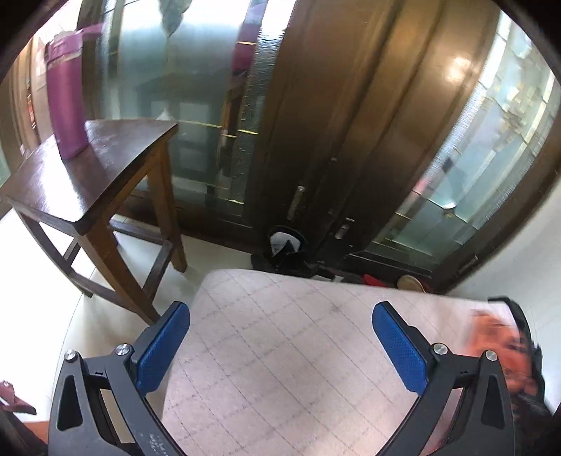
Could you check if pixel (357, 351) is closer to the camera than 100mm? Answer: Nope
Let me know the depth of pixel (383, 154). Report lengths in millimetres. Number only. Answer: 420
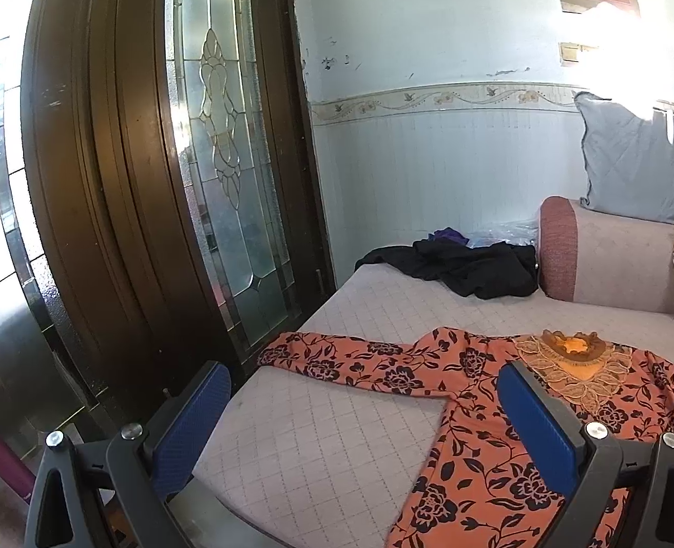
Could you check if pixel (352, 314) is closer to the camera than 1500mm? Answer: Yep
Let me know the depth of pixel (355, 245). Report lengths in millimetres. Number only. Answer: 1382
